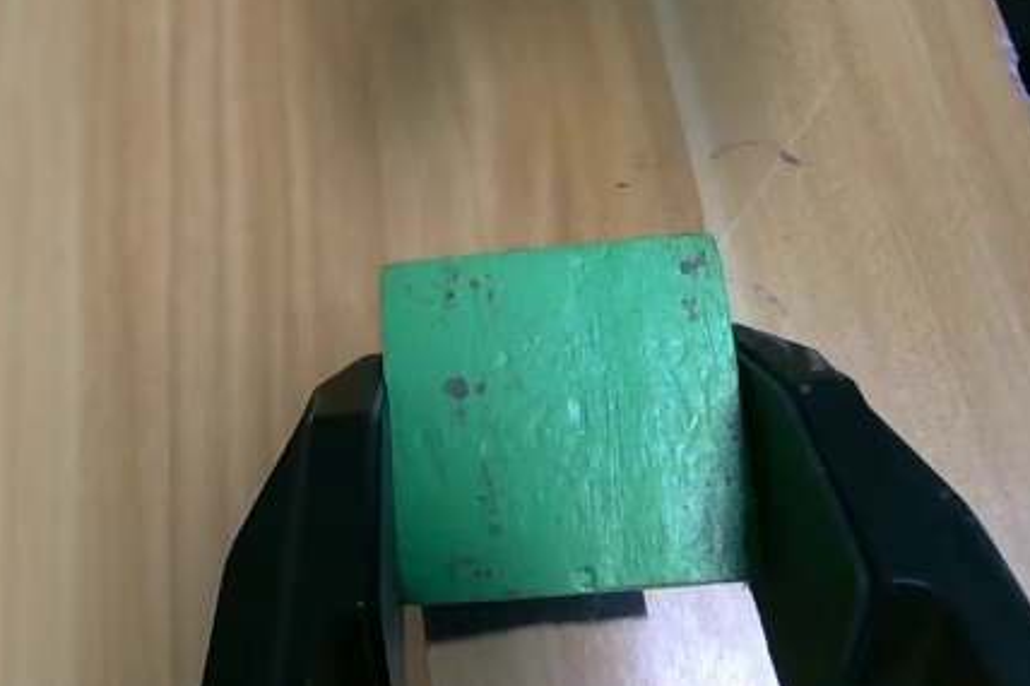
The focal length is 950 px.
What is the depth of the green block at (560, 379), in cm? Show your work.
Actual size ≈ 4.3 cm
Endpoints: (551, 248), (577, 594)
Size in the image = sqrt((577 - 551)^2 + (594 - 248)^2) = 347 px
Distance from the camera = focal length * actual size / size in the image = 950 * 4.3 / 347 = 11.8 cm
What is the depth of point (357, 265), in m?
0.23
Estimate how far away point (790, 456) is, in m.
0.10
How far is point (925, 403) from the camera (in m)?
0.22
